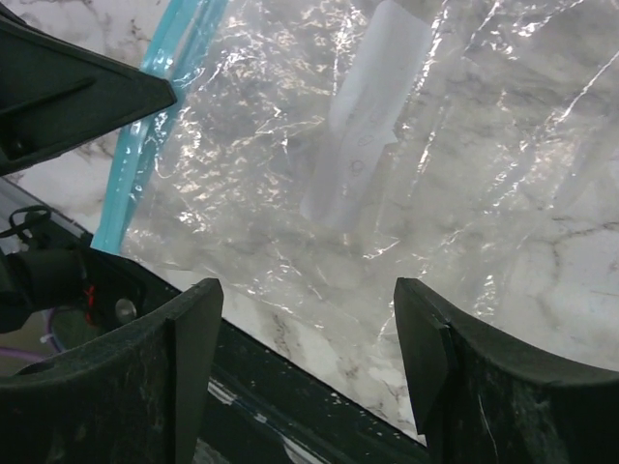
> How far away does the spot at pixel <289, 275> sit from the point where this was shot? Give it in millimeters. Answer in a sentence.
Relative to the camera, the spot at pixel <289, 275> sits at a depth of 345 millimeters.
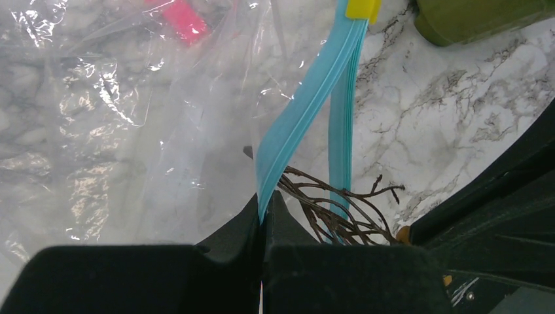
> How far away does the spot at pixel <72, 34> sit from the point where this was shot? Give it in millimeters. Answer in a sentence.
Relative to the camera, the spot at pixel <72, 34> sits at a depth of 246 millimeters.
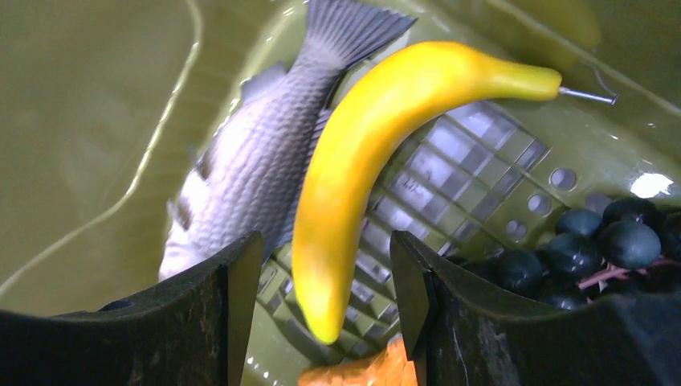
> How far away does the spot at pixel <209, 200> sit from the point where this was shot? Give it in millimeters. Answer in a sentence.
Relative to the camera, the spot at pixel <209, 200> sits at a depth of 177 millimeters.
